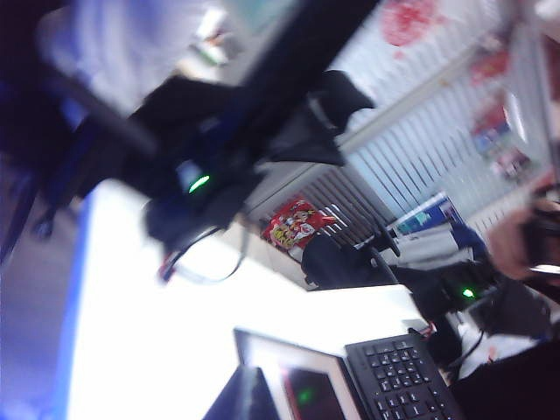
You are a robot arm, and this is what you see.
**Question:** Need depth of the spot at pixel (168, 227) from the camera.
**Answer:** 360 mm.

